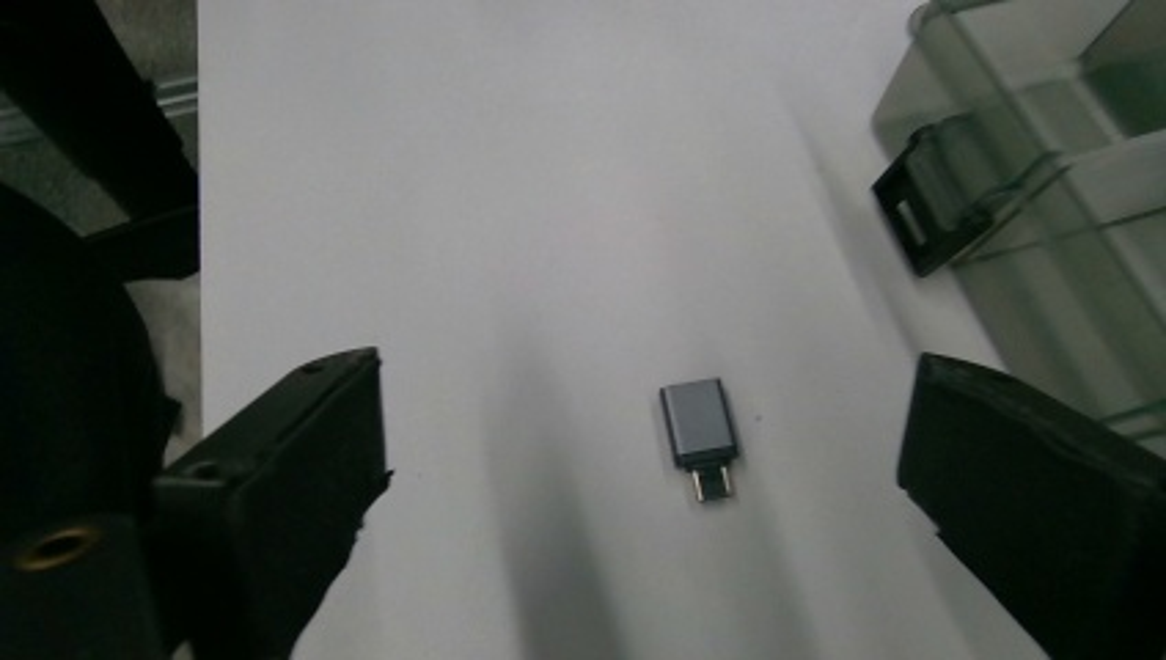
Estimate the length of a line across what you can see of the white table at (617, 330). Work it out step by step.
True span ~ 19.9 cm
Edge pixels: (202, 330), (983, 330)
Apparent span = 983 - 202 = 781 px
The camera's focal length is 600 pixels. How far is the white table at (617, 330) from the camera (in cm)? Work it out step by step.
Distance from the camera = focal length * true span / apparent span = 600 * 19.9 / 781 = 15.3 cm
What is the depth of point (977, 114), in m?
0.124
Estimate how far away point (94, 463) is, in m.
0.178
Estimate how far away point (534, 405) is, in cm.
14.5
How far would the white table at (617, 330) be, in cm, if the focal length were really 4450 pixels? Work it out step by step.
Distance from the camera = focal length * true span / apparent span = 4450 * 19.9 / 781 = 113.4 cm
